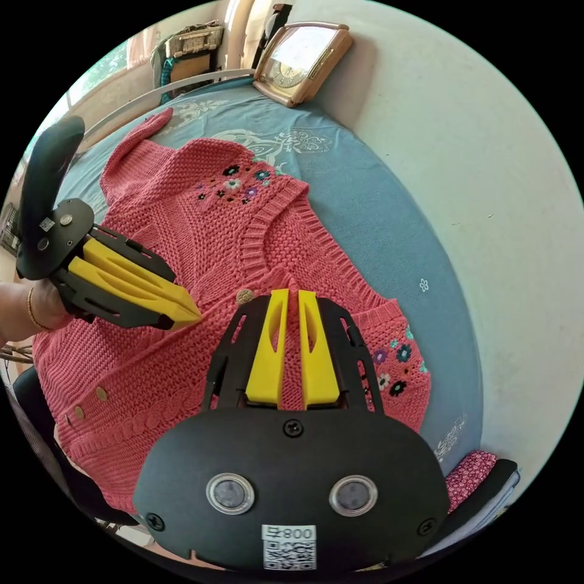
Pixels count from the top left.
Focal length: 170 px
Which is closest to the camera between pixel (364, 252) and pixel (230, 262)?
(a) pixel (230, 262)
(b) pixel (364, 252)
(a) pixel (230, 262)
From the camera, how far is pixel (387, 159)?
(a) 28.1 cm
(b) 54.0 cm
(a) 28.1 cm
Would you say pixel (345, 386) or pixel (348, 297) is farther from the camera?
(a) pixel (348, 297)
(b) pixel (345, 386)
(a) pixel (348, 297)
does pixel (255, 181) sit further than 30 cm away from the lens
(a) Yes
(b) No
(b) No
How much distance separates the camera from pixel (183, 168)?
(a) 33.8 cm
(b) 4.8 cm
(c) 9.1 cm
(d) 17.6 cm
(d) 17.6 cm
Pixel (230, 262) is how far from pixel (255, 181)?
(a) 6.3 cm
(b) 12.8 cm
(b) 12.8 cm
